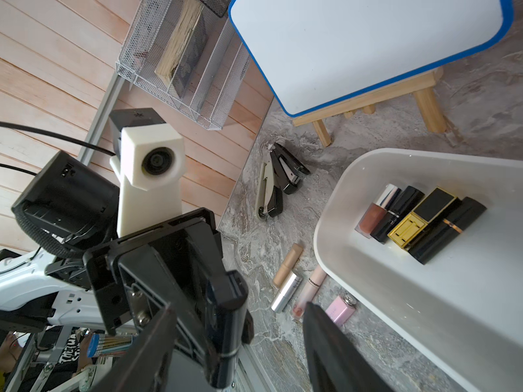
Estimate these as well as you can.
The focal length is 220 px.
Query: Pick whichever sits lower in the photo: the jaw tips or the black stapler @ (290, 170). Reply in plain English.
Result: The jaw tips are lower in the photo.
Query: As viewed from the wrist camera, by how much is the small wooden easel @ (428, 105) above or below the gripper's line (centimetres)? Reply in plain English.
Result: Roughly 5.8 centimetres up.
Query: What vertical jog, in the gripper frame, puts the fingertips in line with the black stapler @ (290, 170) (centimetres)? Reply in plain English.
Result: The up/down move of the end effector in its own frame that lines it up with the black stapler @ (290, 170) is 8.7 centimetres down.
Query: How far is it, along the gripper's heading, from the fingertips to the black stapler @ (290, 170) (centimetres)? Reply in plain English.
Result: About 39.9 centimetres, forward only.
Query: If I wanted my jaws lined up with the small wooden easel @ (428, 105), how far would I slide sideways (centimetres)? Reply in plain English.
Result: Approximately 22.6 centimetres to the right.
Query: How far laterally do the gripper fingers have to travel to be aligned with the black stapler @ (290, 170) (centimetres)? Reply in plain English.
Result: 10.4 centimetres to the right to line up with the black stapler @ (290, 170).
